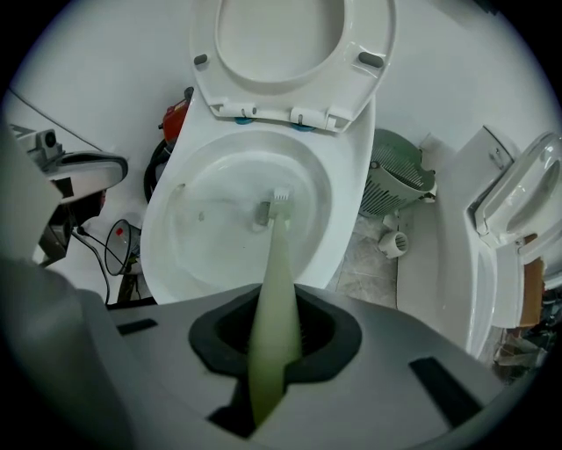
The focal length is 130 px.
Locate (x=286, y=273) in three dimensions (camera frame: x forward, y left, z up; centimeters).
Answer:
(9.9, -0.5, -4.1)

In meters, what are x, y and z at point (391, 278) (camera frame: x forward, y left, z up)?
(0.512, -0.544, -0.279)

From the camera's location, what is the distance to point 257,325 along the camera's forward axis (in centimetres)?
6.6

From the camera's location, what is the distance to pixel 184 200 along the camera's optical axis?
27.6 cm

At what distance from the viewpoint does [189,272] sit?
0.724ft

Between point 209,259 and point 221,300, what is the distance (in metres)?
0.241

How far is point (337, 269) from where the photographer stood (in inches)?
21.19

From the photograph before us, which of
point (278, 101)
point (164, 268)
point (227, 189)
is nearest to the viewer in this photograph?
point (164, 268)

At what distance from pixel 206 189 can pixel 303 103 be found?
295mm

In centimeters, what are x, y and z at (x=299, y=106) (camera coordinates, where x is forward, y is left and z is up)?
(21.0, -3.6, 22.4)

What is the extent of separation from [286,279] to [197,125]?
15.33 inches

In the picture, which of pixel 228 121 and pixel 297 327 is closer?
pixel 297 327

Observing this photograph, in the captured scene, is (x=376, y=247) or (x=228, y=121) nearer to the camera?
(x=228, y=121)

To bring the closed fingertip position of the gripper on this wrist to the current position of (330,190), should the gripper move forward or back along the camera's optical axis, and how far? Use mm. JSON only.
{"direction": "forward", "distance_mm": 99}

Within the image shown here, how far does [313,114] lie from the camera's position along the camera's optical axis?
20.8 cm

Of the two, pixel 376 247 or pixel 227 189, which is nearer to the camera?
pixel 227 189

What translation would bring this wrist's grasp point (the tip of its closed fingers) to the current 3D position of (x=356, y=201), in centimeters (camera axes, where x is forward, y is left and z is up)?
(8.3, -12.5, 8.4)

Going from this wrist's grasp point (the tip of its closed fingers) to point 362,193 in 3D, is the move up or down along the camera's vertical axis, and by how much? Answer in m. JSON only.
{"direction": "up", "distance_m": 0.098}

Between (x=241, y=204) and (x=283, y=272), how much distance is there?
0.350 metres

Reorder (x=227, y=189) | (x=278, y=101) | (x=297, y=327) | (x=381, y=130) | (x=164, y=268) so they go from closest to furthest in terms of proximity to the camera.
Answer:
(x=297, y=327)
(x=164, y=268)
(x=278, y=101)
(x=227, y=189)
(x=381, y=130)

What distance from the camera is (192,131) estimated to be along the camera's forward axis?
0.253 metres

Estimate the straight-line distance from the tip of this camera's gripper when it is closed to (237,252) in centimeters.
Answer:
23.4

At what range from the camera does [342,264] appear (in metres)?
0.546

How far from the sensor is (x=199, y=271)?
9.33 inches

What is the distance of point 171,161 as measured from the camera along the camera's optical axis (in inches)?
9.29

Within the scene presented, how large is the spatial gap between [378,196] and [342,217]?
40.6 centimetres

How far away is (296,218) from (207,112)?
358mm
